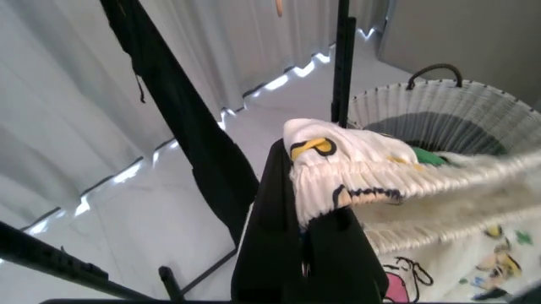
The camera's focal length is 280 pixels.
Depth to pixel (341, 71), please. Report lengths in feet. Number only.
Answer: 2.2
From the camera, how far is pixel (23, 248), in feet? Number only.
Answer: 1.4
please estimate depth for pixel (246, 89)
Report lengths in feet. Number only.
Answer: 5.0
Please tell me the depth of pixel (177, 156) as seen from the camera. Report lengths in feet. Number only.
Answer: 4.6
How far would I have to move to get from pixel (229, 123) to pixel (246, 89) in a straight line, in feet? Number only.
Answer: 0.7
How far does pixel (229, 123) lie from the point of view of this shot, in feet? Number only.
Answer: 4.9
